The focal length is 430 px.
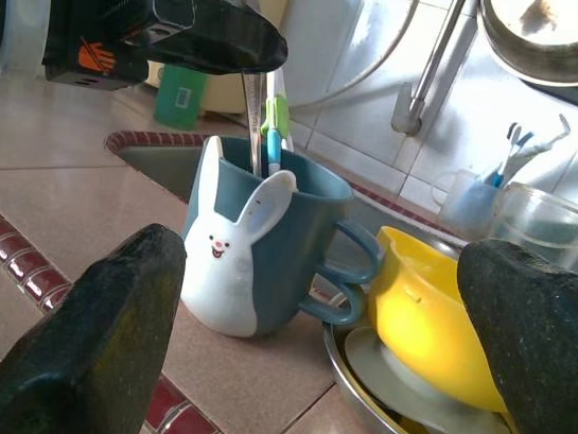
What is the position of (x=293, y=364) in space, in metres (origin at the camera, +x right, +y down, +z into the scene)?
(0.002, 0.082, 0.235)

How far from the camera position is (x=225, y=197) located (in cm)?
20.1

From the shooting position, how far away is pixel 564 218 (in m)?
0.48

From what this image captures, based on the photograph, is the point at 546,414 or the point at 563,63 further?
the point at 563,63

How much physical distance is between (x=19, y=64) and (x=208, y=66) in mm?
79

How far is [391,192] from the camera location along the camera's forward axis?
69.1 centimetres

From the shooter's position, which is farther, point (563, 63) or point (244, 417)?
point (563, 63)

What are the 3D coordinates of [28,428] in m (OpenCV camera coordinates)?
(-0.031, 0.025, 0.050)

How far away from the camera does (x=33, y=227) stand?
0.27 metres

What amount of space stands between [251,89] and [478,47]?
507 mm

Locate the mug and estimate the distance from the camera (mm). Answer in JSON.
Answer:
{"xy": [255, 244], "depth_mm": 201}

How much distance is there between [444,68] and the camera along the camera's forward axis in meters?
0.64

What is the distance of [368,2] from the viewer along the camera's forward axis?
2.253 feet

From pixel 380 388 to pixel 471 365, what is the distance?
4.7 centimetres

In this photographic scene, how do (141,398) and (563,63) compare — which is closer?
(141,398)

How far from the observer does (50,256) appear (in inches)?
9.84

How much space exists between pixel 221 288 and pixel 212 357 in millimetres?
37

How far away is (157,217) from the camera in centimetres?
33.8
